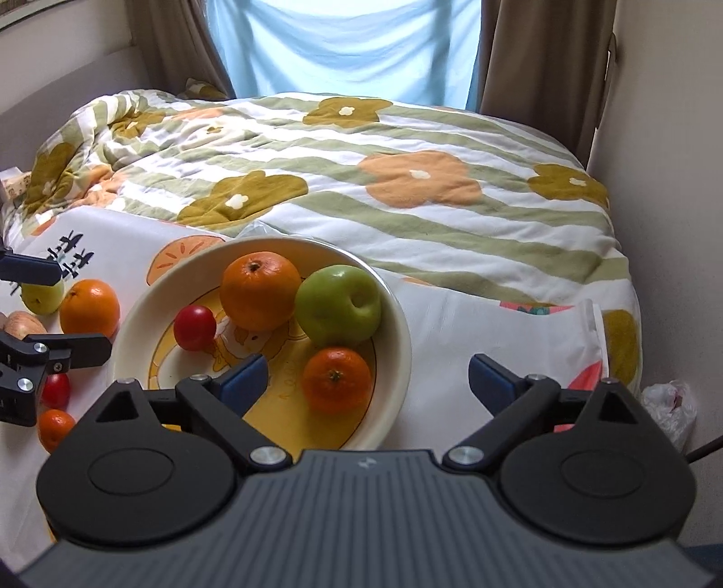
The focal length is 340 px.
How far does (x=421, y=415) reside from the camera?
19.6 centimetres

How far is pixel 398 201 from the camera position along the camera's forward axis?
2.209 ft

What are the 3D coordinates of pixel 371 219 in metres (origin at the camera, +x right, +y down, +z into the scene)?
(0.010, -0.115, 0.631)

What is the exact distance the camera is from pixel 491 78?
104.5cm

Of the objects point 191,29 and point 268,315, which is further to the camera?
point 191,29

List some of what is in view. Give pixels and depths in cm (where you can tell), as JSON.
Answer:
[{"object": "pale green fruit", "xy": [42, 296]}, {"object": "small tomato", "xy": [56, 389]}, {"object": "reddish apple", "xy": [23, 324]}, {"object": "printed cloth", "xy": [451, 324], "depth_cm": 24.5}, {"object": "mandarin", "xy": [56, 426]}, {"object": "bowl", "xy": [398, 317], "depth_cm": 20.4}]

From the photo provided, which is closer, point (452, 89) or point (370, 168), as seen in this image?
point (370, 168)

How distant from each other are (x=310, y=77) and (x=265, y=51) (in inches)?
11.02

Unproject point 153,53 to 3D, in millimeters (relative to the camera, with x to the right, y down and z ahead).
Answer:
(-1127, -1204, 1212)

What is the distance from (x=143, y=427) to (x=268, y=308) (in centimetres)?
15.3

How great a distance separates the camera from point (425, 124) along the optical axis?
0.94 m

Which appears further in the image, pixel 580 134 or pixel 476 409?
pixel 580 134

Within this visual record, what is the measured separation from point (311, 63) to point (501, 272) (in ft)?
4.42

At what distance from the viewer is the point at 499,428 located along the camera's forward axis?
0.07m

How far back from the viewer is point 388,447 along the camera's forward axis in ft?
0.59

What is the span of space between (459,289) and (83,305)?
475mm

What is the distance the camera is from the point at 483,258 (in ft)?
1.79

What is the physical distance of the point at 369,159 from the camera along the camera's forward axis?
0.79 meters
